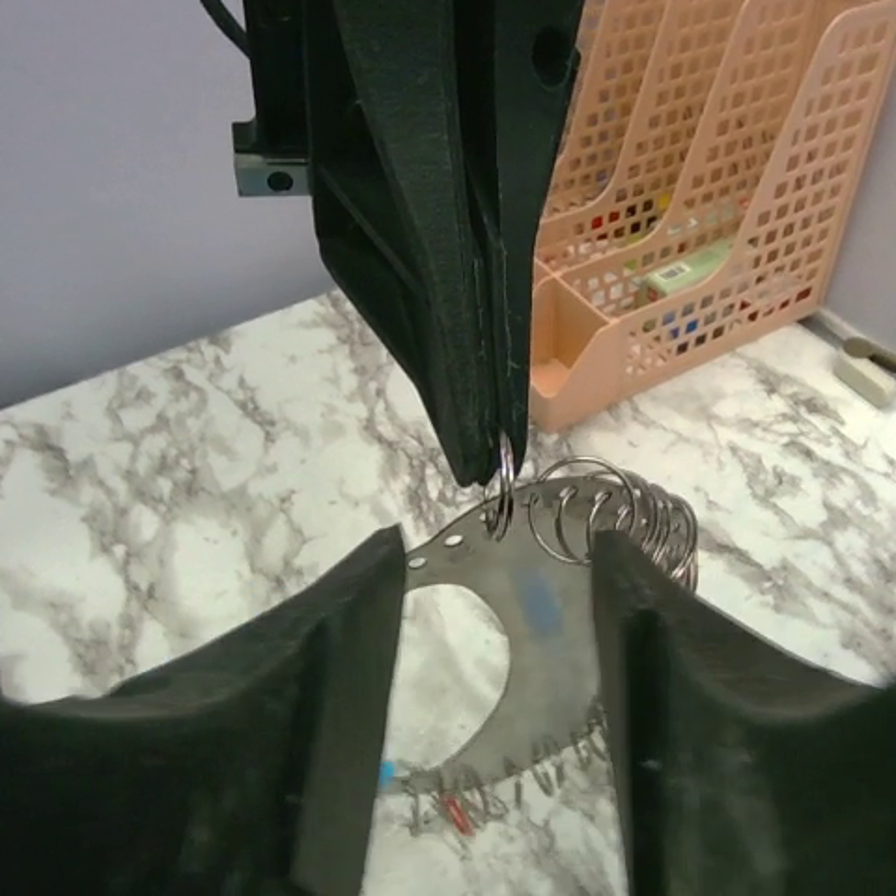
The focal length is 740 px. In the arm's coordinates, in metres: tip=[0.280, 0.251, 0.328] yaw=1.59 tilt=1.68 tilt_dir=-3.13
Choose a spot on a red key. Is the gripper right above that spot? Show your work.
Red key: at (454, 805)
Where the gripper would land: below the picture
Gap right in the picture ≈ -0.040 m
Gap up in the picture ≈ 0.061 m
Picture right, in the arm's axes = (cos(yaw), sin(yaw)) = (cos(1.59), sin(1.59)) = (-0.019, 1.000)
Picture up, in the arm's axes = (-sin(yaw), cos(yaw)) = (-1.000, -0.019)
Move = gap right × picture right + gap up × picture up = -0.040 × (-0.019, 1.000) + 0.061 × (-1.000, -0.019) = (-0.060, -0.041) m
New position = tip + move = (0.280, 0.251) + (-0.060, -0.041) = (0.220, 0.210) m
Length of the move = √((-0.060)² + (-0.041)²) = 0.073 m
Lined up (within 0.02 m)? 0.073 ≥ 0.02, so no
